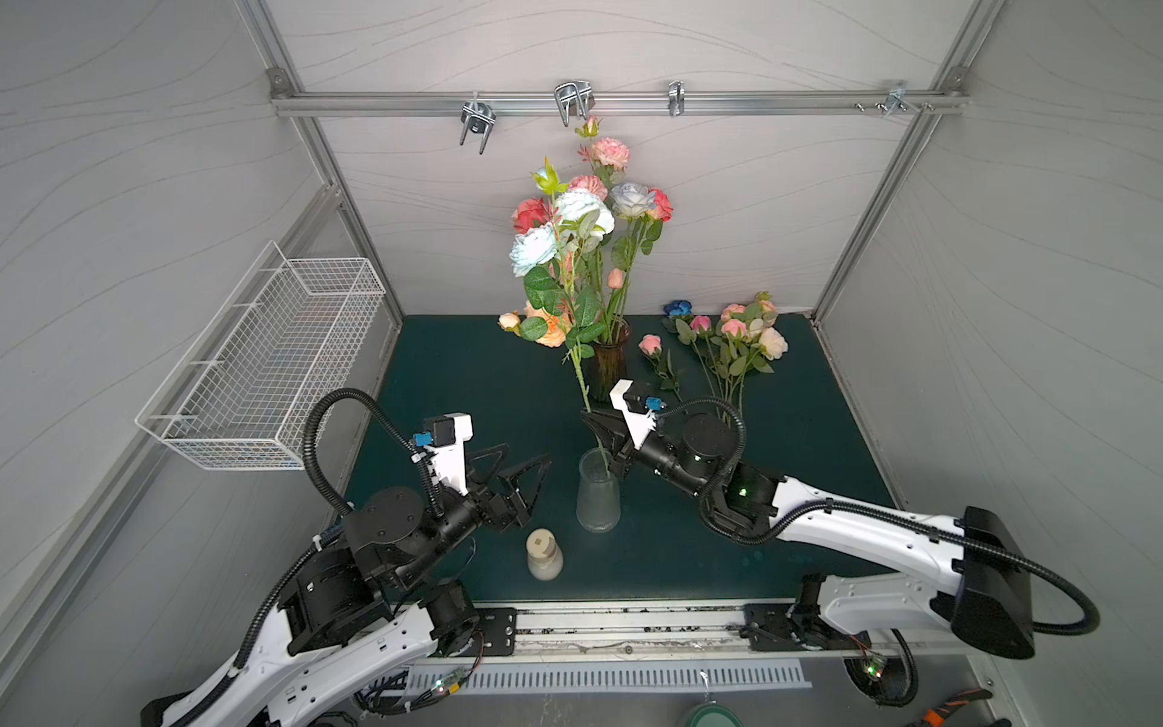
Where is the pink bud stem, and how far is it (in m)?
(614, 277), 0.902 m
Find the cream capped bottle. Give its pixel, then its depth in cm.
(546, 557), 73.6 cm
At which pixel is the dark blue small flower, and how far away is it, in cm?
(677, 307), 120.2 cm
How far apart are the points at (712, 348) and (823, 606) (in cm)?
64.9
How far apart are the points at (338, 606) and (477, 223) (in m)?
0.842
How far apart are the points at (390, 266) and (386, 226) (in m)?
0.134
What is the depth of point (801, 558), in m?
0.833
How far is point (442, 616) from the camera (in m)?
0.647
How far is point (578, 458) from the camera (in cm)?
74.7
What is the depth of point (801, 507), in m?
0.504
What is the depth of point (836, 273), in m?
1.161
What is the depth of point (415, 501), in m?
0.433
